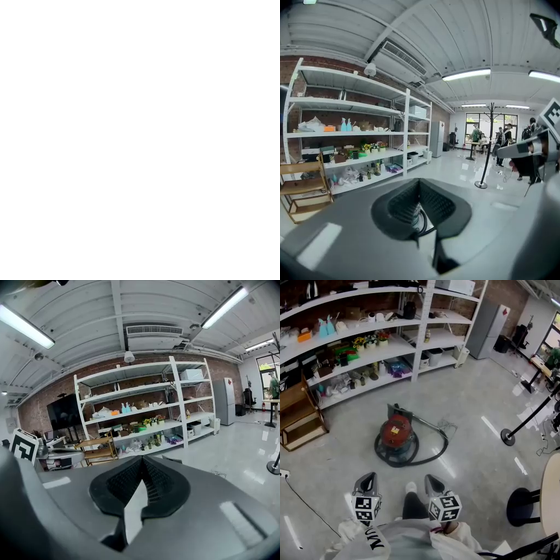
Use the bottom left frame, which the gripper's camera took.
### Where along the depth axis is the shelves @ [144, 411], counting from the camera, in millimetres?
1437 mm.

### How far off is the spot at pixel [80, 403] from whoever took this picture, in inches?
Its depth is about 53.1 in.

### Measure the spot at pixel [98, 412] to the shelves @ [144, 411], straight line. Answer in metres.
The distance is about 0.996 m.

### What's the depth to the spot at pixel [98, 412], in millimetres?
Close to 1661 mm.

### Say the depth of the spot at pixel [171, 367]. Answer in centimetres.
Estimated at 161.5 cm.

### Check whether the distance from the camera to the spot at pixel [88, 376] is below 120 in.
yes

